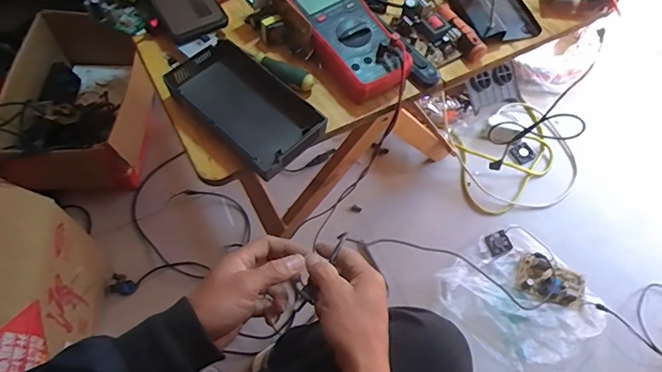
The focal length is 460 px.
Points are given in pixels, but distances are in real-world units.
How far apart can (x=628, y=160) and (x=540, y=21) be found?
0.739m

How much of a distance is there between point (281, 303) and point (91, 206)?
2.534 ft

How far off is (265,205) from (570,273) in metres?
0.692

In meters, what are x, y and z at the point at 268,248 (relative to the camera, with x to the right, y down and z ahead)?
(-0.067, 0.067, 0.496)

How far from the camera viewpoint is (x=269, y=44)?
0.610 meters

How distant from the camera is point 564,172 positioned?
115.7 centimetres

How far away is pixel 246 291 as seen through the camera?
427 millimetres

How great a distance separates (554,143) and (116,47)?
1151 mm

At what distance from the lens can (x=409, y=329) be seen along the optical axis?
0.503 meters

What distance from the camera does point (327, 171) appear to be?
0.860 meters

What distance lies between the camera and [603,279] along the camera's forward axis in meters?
1.032

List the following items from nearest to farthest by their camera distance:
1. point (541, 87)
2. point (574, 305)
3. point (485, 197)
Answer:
1. point (574, 305)
2. point (485, 197)
3. point (541, 87)

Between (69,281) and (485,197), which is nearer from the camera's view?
(69,281)

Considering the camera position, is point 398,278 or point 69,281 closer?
point 69,281

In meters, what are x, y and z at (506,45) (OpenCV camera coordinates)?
(0.237, -0.189, 0.625)

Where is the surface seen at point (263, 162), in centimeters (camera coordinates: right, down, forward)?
(-7.5, -2.7, 51.6)

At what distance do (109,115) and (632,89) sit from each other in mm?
1405

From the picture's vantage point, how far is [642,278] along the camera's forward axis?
103.3cm

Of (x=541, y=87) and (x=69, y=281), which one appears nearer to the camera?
(x=69, y=281)

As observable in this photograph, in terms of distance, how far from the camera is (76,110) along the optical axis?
3.502 feet

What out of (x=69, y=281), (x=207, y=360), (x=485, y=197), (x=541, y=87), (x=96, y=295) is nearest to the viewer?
(x=207, y=360)

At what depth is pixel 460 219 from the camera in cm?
109.8

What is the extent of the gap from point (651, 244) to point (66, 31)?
1441mm
